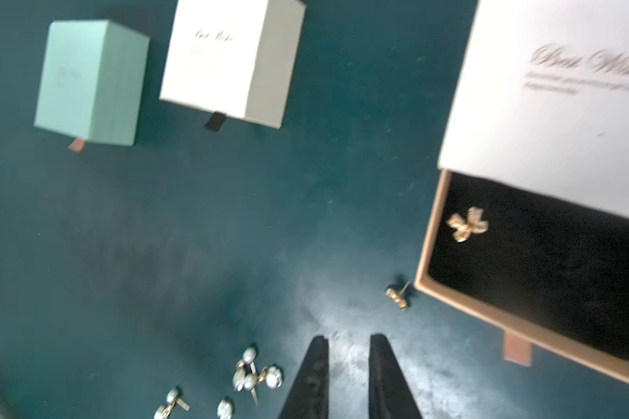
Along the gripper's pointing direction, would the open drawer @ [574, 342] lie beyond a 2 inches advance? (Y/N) N
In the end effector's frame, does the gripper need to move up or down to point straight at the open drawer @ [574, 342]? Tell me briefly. The gripper should go down.
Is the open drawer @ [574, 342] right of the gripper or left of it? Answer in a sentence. Relative to my fingers, the open drawer @ [574, 342] is on my right.
